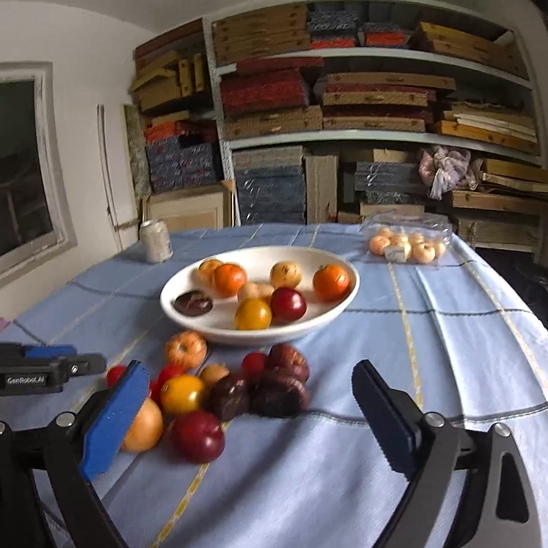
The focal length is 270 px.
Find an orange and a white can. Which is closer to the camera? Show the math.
Orange: pixel (227, 277), depth ~ 35.5 cm
White can: pixel (154, 235), depth ~ 55.5 cm
Comparison: 35.5 < 55.5
Closer to the camera: orange
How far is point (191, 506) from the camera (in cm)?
13.3
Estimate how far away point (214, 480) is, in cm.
15.2
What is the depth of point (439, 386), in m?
0.187
